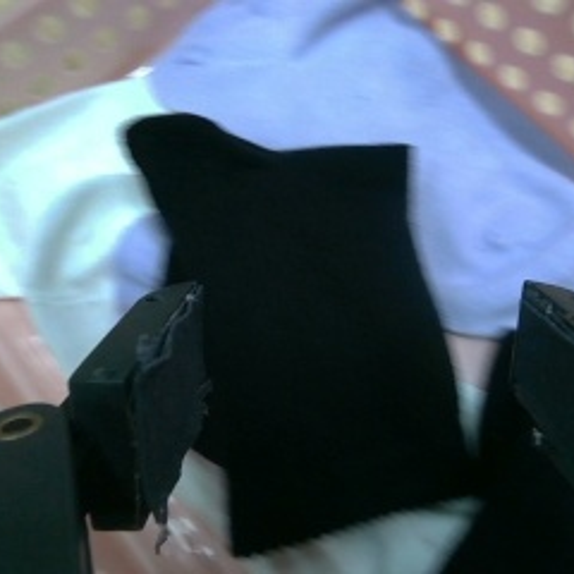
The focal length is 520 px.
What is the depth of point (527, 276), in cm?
16.8
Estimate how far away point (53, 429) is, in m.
0.06
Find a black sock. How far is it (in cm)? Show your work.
Position in the image: (312, 324)
Opposite edges: (268, 151), (355, 519)
Span in the image = √((355 - 268)² + (519 - 151)²) = 378 px
Physical span ≈ 12.3 cm
Distance from the camera = focal length × physical span / span in the image = 520 × 12.3 / 378 = 16.9 cm
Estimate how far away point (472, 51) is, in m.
0.18
